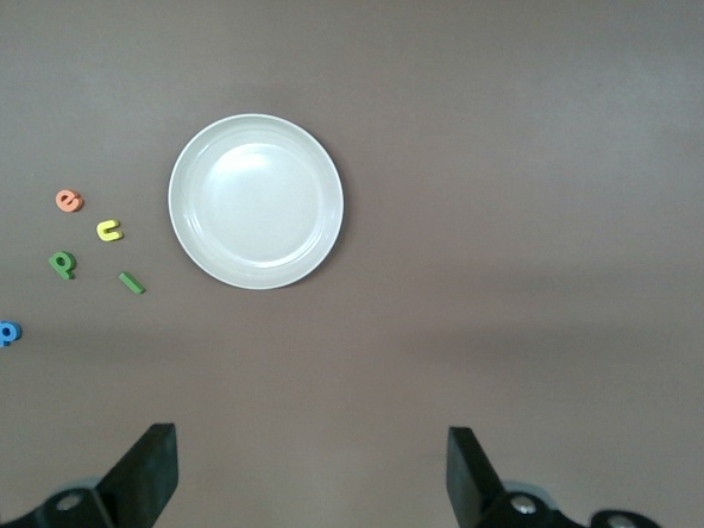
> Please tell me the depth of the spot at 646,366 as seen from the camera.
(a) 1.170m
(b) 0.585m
b
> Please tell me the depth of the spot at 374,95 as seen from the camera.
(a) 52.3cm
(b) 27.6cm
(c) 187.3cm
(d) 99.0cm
a
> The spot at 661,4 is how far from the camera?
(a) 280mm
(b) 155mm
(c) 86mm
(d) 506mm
d
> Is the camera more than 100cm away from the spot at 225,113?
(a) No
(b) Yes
a
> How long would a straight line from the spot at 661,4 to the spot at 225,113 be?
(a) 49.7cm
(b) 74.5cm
a
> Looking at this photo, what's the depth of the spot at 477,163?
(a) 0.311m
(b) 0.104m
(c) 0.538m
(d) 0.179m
c
